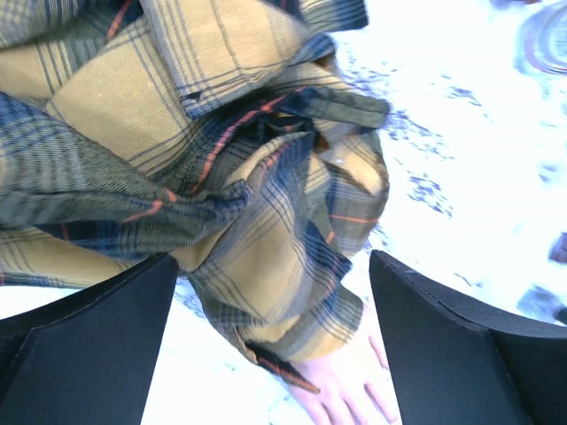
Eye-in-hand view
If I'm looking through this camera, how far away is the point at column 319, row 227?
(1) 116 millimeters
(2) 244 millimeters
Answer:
2
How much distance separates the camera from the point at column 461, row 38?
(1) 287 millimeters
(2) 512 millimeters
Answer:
1
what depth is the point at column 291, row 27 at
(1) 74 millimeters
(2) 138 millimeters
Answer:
2
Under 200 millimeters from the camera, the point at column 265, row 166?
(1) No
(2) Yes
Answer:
2
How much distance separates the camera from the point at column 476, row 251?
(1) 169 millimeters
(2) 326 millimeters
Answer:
2
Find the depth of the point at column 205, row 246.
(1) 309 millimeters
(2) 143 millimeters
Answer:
2
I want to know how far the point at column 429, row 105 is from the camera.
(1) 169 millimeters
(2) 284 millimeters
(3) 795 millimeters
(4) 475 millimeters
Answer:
2
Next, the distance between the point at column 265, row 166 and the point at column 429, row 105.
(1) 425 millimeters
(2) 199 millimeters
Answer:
2
